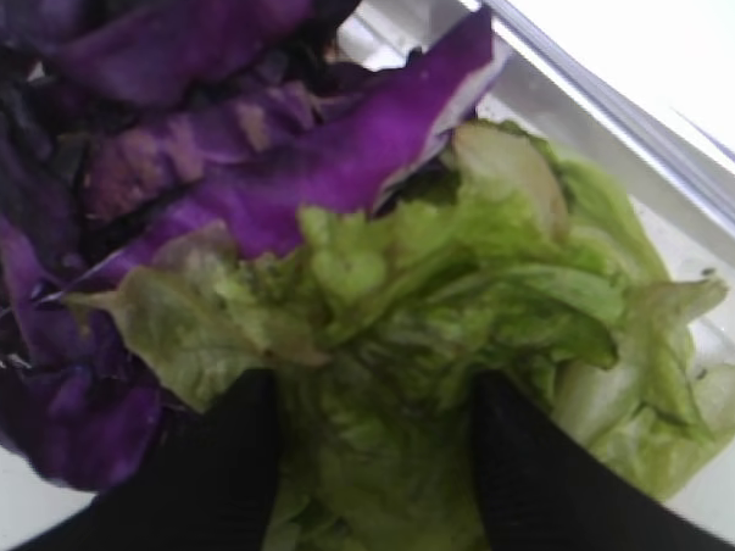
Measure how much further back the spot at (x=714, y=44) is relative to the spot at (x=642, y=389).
26 millimetres
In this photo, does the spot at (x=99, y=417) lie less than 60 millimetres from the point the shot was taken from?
no
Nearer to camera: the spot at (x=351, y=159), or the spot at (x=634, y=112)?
the spot at (x=351, y=159)
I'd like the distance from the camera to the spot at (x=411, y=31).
140 millimetres
